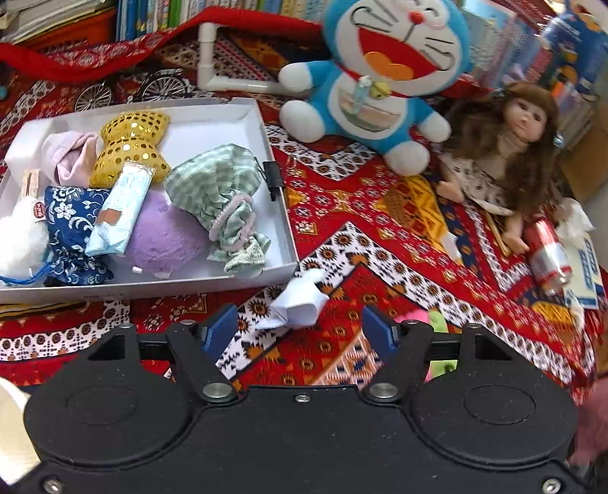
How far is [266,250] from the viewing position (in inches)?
8.62

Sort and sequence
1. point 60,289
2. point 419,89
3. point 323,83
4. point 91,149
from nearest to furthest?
point 60,289
point 91,149
point 419,89
point 323,83

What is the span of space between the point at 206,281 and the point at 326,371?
0.109 m

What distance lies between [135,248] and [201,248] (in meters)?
0.050

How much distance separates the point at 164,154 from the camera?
26.9 centimetres

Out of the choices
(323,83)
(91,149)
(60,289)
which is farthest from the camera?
(323,83)

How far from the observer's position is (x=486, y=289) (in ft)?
0.937

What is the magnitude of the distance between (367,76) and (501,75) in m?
0.428

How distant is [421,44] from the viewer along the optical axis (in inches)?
8.56

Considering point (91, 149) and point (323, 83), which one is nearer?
point (91, 149)

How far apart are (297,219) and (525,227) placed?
36.3 cm

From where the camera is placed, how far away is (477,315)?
10.25 inches

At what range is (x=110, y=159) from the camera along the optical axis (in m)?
0.207

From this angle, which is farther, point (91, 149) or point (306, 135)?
point (306, 135)

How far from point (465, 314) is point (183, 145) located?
0.356 m

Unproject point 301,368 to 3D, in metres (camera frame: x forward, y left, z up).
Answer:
(0.193, 0.000, -0.095)

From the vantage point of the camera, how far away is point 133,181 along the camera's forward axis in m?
0.190

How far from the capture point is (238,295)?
0.697ft

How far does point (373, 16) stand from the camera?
0.688ft

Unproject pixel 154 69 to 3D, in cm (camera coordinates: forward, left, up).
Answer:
(31.1, 21.1, 24.3)

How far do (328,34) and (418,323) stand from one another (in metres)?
0.300

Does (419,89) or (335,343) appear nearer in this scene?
(335,343)

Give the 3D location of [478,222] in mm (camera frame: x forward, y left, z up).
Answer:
(344, -250, 24)
